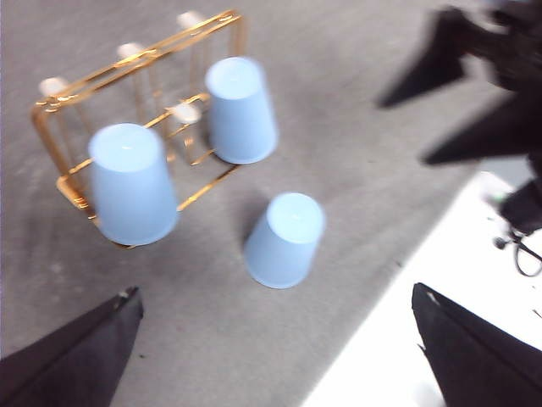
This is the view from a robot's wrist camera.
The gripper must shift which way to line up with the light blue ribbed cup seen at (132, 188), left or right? Hmm, left.
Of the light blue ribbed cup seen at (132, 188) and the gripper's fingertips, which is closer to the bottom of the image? The gripper's fingertips are closer to the bottom edge than the light blue ribbed cup seen at (132, 188).
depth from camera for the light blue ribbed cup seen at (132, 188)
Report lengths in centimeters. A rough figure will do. Around 34 centimeters.
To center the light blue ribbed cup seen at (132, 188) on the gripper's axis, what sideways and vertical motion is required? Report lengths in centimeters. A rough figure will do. It's 13 centimeters to the left and 4 centimeters down in the gripper's frame.
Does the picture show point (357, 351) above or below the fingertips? In the picture, point (357, 351) is below the fingertips.
